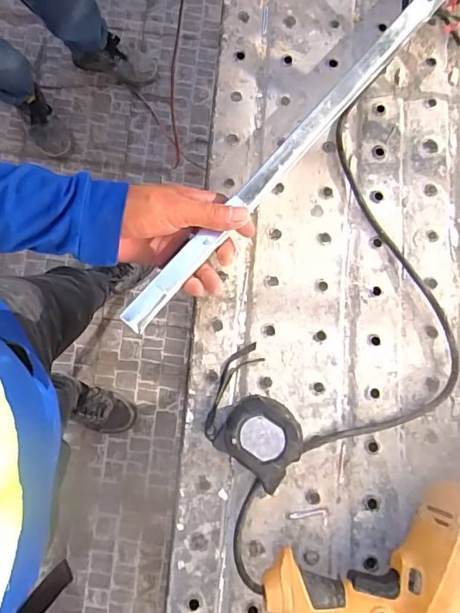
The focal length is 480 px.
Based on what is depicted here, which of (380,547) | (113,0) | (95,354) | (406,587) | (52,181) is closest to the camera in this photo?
(52,181)

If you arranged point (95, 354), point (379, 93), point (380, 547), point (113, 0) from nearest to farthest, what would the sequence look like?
point (380, 547) < point (379, 93) < point (95, 354) < point (113, 0)

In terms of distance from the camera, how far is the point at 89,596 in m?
1.259

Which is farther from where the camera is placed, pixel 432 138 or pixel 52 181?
pixel 432 138

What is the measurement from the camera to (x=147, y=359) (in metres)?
1.365

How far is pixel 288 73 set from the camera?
20.52 inches

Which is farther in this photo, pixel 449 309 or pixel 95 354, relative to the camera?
pixel 95 354

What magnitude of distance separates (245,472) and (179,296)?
0.951 m

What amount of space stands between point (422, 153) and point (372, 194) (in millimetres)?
74

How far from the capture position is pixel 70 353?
1.335m

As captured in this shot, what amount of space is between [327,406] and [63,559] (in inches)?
41.65

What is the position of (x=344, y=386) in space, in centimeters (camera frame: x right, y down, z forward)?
(10.7, 7.4, 49.8)

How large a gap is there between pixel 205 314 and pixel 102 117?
1226 millimetres

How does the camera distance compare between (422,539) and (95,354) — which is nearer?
(422,539)

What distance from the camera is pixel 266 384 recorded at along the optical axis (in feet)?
1.599

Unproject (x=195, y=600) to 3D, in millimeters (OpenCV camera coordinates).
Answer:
(-37, 260, 460)

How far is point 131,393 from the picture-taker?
4.427 feet

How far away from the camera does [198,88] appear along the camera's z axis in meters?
1.494

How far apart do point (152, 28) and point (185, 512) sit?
1543 mm

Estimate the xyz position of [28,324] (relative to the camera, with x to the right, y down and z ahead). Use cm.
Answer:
(-25.1, 2.0, 56.7)

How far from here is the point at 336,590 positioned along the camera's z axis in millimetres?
433

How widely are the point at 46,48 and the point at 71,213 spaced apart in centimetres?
142.8

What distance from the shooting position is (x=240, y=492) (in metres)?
0.479
